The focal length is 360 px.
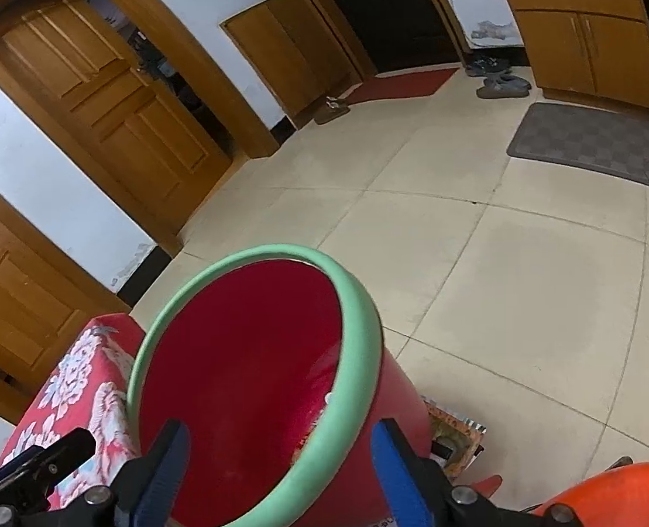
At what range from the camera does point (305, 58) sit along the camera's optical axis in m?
2.203

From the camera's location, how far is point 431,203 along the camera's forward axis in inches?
44.83

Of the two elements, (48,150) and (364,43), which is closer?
(48,150)

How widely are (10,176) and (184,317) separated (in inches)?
65.88

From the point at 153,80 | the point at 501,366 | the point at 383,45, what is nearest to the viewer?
the point at 501,366

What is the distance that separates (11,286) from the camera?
144.0 centimetres

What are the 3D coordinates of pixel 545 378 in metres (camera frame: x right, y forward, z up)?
(0.450, 0.596, -0.202)

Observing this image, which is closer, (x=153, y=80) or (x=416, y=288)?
(x=416, y=288)

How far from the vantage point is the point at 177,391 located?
1.075 feet

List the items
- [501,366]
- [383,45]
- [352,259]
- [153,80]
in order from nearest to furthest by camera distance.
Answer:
1. [501,366]
2. [352,259]
3. [153,80]
4. [383,45]

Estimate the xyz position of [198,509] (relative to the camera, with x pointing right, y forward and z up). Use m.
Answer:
(-0.102, 0.233, -0.201)

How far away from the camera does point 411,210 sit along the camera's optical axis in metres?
1.164

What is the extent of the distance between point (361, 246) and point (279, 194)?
0.724 meters

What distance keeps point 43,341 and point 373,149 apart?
6.882 feet

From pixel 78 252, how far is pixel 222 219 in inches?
31.15

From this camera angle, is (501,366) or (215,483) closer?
(215,483)

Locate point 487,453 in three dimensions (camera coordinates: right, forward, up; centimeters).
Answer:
(31.8, 55.5, -33.3)

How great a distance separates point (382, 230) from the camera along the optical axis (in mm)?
1162

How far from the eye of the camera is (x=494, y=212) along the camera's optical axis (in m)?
0.976

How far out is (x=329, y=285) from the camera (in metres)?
0.285

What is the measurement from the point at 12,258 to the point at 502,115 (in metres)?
2.493

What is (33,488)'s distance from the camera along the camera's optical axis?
0.288 ft

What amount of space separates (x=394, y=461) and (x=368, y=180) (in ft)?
4.596
